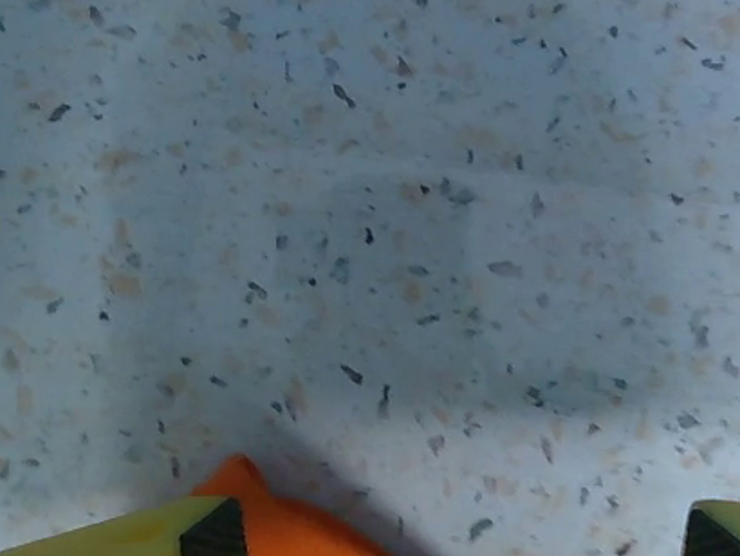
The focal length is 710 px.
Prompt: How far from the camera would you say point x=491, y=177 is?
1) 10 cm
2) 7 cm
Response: 1

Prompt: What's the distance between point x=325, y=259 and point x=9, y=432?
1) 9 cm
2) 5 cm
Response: 2

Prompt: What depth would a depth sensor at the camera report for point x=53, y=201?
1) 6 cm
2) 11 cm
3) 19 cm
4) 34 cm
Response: 2

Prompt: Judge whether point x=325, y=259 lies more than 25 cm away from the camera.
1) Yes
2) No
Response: 2

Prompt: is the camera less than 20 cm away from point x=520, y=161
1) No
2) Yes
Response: 2

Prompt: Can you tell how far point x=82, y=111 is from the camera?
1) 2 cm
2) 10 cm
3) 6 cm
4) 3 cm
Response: 2

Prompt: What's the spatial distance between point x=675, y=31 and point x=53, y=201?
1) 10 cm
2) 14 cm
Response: 1

